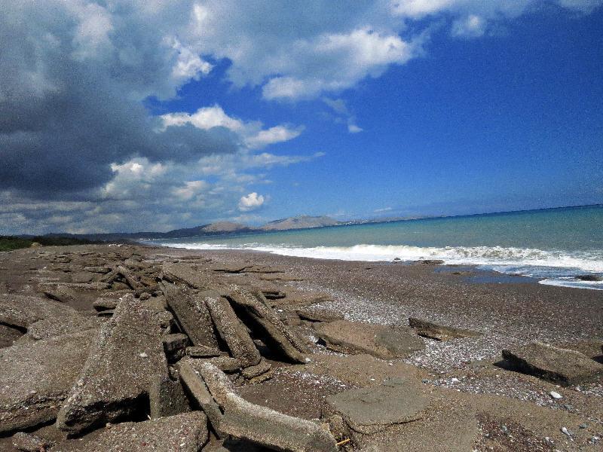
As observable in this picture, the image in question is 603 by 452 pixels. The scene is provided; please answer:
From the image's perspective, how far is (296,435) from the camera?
2863 mm

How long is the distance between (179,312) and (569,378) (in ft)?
20.3

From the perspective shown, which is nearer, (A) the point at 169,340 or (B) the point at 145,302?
(A) the point at 169,340

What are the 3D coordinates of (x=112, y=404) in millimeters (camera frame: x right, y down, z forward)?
(-2055, 1948, 3738)

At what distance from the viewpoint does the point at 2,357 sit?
4527 millimetres

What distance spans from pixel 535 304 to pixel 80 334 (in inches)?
465

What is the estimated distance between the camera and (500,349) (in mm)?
6973

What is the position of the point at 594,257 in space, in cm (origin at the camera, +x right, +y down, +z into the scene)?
(1518, 162, 1781)

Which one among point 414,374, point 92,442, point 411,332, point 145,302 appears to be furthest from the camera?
point 411,332

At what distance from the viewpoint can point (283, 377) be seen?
211 inches

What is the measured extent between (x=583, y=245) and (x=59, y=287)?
90.9 feet

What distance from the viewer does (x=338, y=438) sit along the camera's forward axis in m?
3.55

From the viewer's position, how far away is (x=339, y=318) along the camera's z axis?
29.7 ft

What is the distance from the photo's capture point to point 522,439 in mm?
3834

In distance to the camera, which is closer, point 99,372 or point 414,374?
point 99,372

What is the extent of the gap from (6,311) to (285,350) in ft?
17.3

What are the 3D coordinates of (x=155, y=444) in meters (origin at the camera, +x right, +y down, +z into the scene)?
(-1.37, 2.05, 3.22)

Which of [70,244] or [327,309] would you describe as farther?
[70,244]

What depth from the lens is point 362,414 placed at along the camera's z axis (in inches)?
155

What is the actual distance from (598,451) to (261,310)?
4.62 m

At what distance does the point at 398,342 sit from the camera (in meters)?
7.19

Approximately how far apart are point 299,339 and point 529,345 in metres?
4.15

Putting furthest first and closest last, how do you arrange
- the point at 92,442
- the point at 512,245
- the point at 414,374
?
the point at 512,245
the point at 414,374
the point at 92,442
